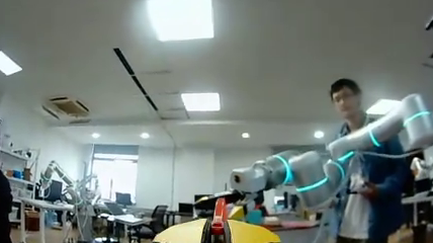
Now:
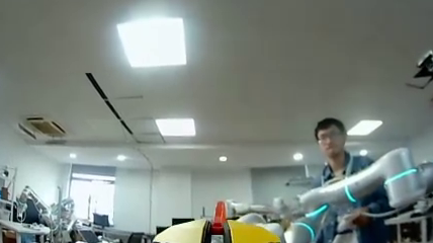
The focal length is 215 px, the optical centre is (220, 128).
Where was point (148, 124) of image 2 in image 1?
[173, 99]
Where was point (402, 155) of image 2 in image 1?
[416, 99]
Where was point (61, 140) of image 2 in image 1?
[84, 119]
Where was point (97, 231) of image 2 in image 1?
[120, 207]
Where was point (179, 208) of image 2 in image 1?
[201, 184]
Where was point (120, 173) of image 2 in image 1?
[143, 151]
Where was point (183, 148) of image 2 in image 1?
[207, 124]
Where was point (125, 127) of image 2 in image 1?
[151, 102]
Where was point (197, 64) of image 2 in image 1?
[223, 37]
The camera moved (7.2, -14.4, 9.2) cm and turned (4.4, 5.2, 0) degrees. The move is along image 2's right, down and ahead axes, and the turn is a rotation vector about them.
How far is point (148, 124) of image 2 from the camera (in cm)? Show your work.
In image 1: (173, 99)
Lens distortion: small
With the camera's turn undone = (173, 99) rotated by (-4.4, -5.2, 0) degrees = (153, 115)
Shift in y = 115 − 124 = -9 px, too small to triangulate
Depth by eye ≈ 330.6 cm
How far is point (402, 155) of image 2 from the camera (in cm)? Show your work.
In image 1: (416, 99)
Lens distortion: too large to triangulate
Depth by eye ≈ 48.9 cm
